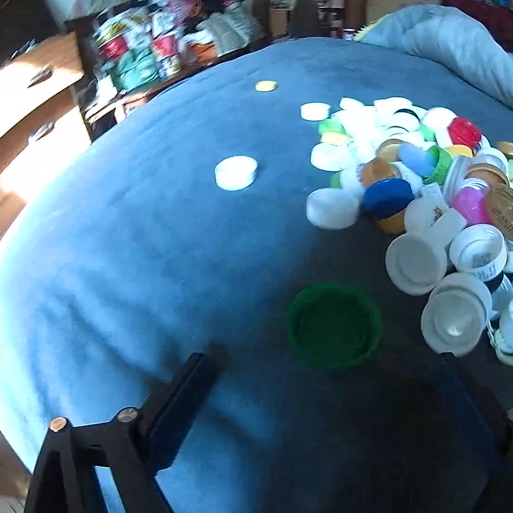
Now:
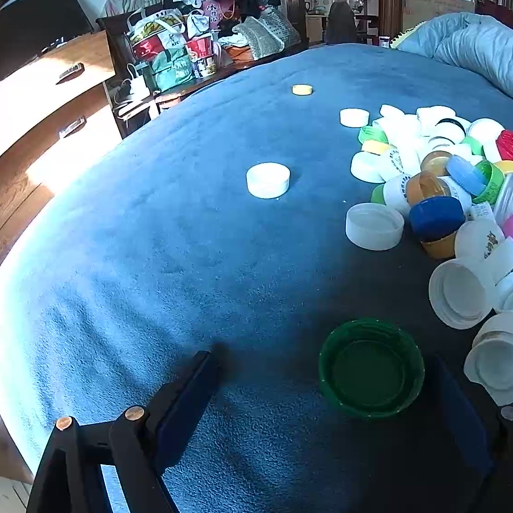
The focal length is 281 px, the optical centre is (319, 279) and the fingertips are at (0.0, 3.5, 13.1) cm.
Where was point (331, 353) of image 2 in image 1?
[297, 314]
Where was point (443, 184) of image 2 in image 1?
[395, 169]
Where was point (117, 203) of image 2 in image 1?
[96, 202]
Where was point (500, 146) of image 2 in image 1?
[451, 132]
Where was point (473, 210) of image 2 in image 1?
[423, 190]
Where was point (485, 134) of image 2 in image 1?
[438, 122]
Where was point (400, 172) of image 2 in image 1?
[356, 160]
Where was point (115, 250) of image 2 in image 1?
[97, 245]
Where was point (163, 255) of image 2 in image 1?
[143, 245]
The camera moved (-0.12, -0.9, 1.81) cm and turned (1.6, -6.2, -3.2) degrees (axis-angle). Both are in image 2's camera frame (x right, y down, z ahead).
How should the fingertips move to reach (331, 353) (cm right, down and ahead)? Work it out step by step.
Match in image 1: (297, 314)
Lens distortion: small
Corrected for the turn = (297, 314) rotated by (-1.6, 6.2, 3.2) degrees = (325, 321)
Shift in y = 321 - 353 = -32 px
Pixels from centre = 321 - 279 = 42 px
Depth = (focal length * move down - pixels from centre * move ahead) / shift = (281 * (-0.9) - 42 * 1.81) / (-32) = (-252.9 - 76.02) / (-32) = -328.92 / (-32) = 10.3 cm
Right of the camera = (x - centre x) * depth / focal length = (331 - 319) * 10.3 / 281 = 0.4 cm
Down from the camera = (y - centre y) * depth / focal length = (353 - 279) * 10.3 / 281 = 2.7 cm
Offset = (right, down, depth) - fingertips = (0.4, 2.7, 10.3) - (0.0, 3.5, 13.1) = (0.4, -0.8, -2.8) cm
Between the fingers? maybe
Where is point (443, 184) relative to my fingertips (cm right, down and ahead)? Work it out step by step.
Match in image 1: (395, 169)
Lens distortion: too large to triangulate
Depth ~ 14.5 cm
Right of the camera ~ 7.2 cm
Down from the camera ~ -5.5 cm
Offset = (right, down, depth) - fingertips = (7.2, -5.5, 14.5) - (0.0, 3.5, 13.1) = (7.2, -9.0, 1.4) cm
Between the fingers? no
